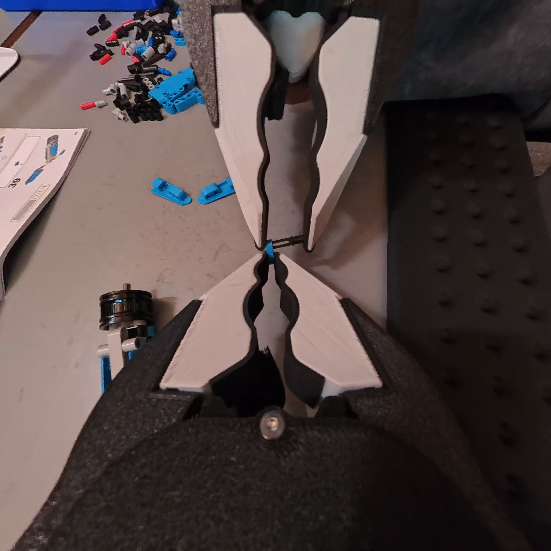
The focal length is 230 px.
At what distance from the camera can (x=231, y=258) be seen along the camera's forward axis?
0.597ft

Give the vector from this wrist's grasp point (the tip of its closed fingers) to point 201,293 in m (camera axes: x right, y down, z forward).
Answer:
(-0.056, 0.028, 0.021)

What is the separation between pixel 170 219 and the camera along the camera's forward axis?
0.20 meters

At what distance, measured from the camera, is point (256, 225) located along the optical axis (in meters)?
0.13

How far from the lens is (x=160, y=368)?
0.07 metres

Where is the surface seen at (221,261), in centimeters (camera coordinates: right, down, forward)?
(-4.2, -1.1, 18.2)

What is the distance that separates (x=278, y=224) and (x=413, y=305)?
11.2cm

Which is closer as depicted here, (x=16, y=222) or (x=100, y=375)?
(x=100, y=375)

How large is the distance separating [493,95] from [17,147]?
45.5 centimetres

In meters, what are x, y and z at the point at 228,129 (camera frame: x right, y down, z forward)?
(-0.022, -0.069, 0.109)

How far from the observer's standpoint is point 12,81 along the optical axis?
0.952 feet

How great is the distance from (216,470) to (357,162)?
0.746 ft

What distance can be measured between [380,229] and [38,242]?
290mm

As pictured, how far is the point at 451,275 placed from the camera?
144mm

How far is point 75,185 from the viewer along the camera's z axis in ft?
0.73

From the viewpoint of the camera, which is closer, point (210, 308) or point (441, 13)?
point (210, 308)

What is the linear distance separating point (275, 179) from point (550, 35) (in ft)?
0.64

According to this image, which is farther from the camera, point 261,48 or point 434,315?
point 434,315

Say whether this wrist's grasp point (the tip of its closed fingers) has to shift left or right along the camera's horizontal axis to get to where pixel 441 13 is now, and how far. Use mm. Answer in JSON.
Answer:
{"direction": "right", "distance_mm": 102}

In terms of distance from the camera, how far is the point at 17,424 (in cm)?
15.2

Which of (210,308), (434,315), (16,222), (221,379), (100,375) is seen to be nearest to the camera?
(221,379)

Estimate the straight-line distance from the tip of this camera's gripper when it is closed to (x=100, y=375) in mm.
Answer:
147

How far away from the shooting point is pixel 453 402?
120mm

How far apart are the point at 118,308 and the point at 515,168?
0.29 metres

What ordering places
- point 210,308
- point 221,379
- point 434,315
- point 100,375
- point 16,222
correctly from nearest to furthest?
point 221,379 < point 210,308 < point 434,315 < point 100,375 < point 16,222

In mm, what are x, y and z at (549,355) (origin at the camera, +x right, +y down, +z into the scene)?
(146, 43, 123)

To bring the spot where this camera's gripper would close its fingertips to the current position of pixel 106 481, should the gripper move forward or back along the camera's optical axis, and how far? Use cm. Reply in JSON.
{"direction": "back", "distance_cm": 10.9}
